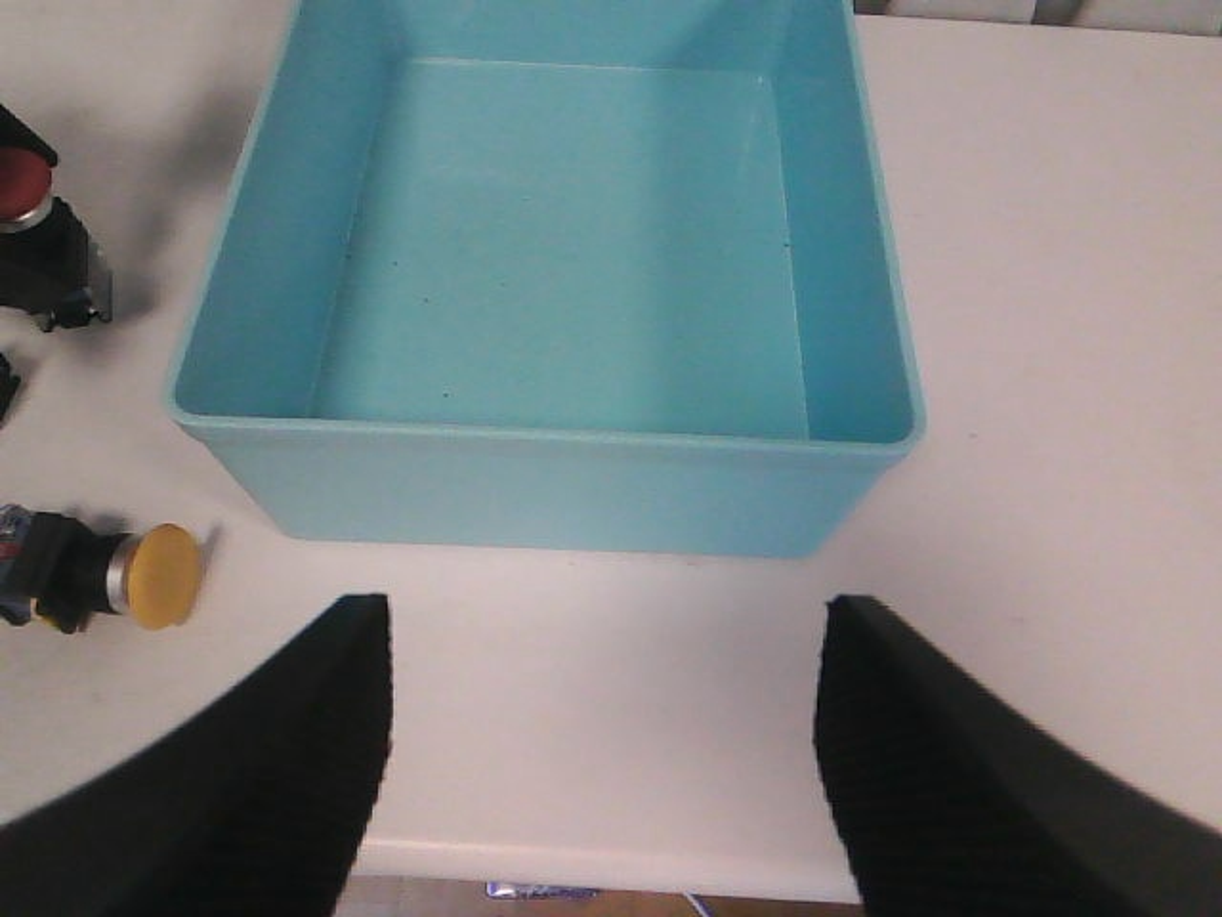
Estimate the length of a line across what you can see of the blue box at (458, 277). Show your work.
True size ≈ 23.4 cm
Edges: (209, 277), (896, 277)
Apparent size = 896 - 209 = 687 px
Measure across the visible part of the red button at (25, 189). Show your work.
True size ≈ 2.8 cm
Edges: (25, 149), (25, 214)
Apparent size = 214 - 149 = 65 px
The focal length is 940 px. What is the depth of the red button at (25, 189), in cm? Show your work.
Distance from the camera = focal length · true size / apparent size = 940 · 2.8 / 65 = 40.5 cm
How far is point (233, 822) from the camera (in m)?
0.070
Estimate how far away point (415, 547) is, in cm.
38.0
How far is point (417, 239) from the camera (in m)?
0.456
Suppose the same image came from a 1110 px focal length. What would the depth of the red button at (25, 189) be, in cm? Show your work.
Distance from the camera = focal length · true size / apparent size = 1110 · 2.8 / 65 = 47.8 cm
